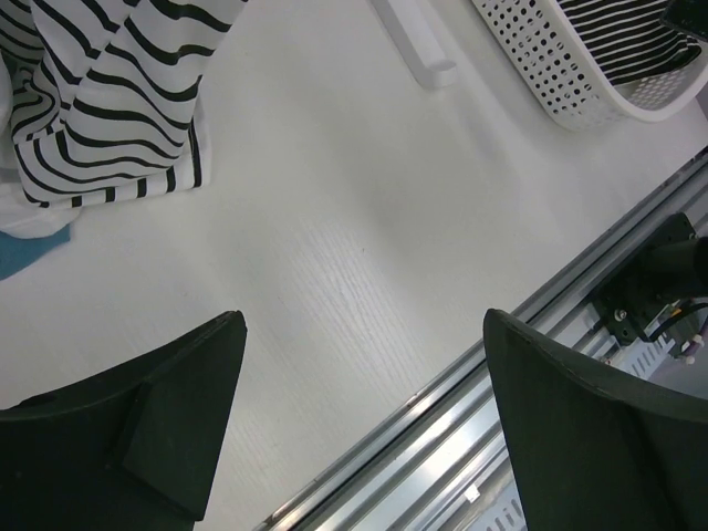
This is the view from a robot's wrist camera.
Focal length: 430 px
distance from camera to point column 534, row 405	10.5 cm
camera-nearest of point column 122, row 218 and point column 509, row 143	point column 122, row 218
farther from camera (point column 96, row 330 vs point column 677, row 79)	point column 677, row 79
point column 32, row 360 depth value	26.5 cm
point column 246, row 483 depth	30.2 cm
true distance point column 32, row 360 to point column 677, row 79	65.5 cm
